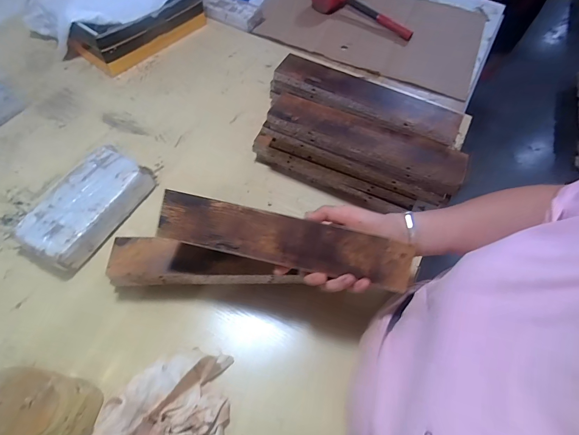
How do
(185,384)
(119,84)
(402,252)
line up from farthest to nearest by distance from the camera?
1. (119,84)
2. (185,384)
3. (402,252)

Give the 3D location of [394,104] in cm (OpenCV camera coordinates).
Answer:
(17.2, -18.4, 53.2)

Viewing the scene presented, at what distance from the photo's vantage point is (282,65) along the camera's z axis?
557mm

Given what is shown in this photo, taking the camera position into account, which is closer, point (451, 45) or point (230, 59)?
point (230, 59)

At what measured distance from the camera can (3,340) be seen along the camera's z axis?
1.589 ft

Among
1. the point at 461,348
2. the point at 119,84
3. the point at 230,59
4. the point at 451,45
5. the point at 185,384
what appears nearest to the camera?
the point at 461,348

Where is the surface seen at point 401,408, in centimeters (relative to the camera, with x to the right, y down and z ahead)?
(9.3, 16.0, 27.3)

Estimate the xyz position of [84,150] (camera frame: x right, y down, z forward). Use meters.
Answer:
(-0.419, -0.137, 0.667)

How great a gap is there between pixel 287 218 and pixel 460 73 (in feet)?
3.213

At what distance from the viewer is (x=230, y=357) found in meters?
0.478

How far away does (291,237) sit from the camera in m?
0.393

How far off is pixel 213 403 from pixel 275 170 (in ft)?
1.362

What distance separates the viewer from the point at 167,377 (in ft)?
1.369

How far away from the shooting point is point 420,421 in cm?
24.8

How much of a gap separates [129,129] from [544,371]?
765 mm

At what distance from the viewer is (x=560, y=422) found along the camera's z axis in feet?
0.608

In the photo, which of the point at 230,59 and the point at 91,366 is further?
the point at 230,59

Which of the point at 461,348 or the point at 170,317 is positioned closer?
the point at 461,348

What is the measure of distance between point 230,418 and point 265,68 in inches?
29.67

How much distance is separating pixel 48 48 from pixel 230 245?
0.832 metres

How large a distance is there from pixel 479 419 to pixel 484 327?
62 mm

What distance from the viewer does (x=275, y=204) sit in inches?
24.25

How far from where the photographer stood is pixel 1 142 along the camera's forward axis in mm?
661
